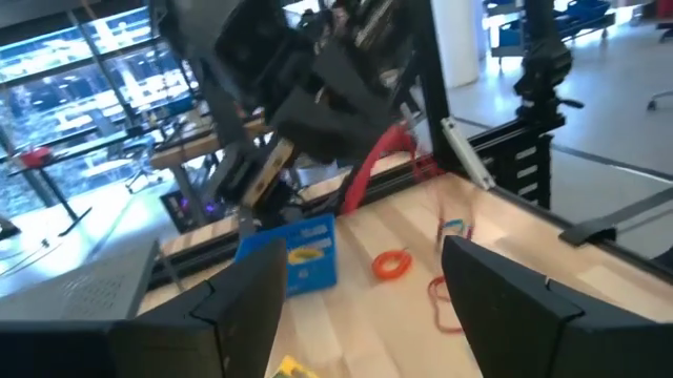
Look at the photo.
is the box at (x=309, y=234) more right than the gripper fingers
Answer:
no
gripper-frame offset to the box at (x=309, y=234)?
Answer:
5.8 centimeters to the left; 19.6 centimeters down; 39.6 centimeters forward
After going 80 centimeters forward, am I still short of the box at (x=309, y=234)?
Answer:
no
